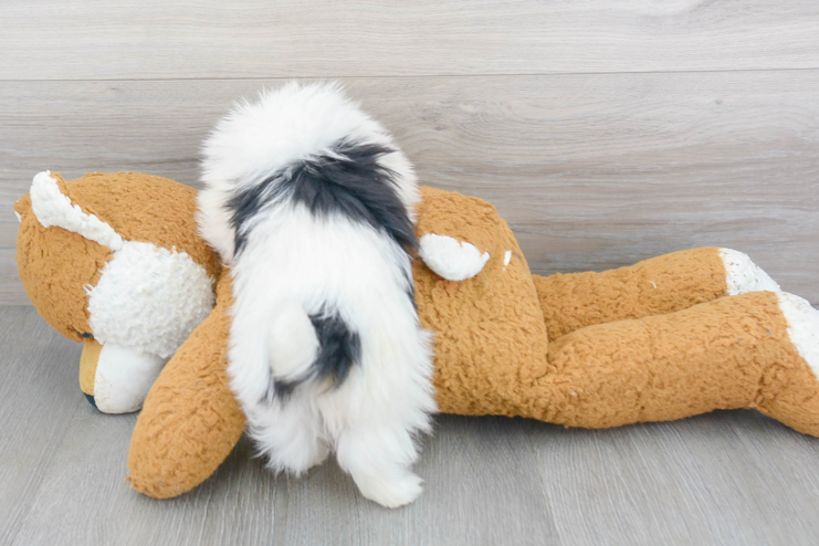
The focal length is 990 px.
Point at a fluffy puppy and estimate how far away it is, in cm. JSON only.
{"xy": [321, 285], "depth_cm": 66.4}
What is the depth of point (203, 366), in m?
0.71
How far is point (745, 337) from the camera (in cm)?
73.3
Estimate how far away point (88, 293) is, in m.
0.78
